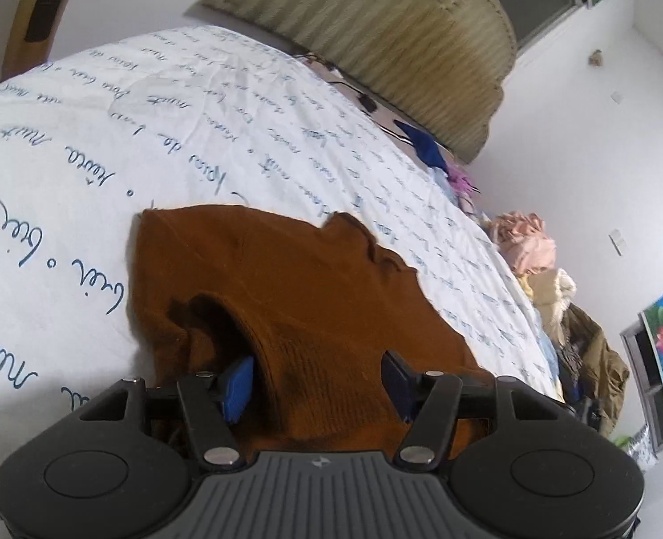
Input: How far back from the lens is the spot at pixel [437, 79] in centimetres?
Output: 137.3 cm
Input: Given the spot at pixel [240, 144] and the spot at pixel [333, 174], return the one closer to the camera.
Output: the spot at pixel [240, 144]
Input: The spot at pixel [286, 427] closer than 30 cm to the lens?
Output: yep
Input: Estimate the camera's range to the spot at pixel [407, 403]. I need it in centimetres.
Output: 10.2 cm
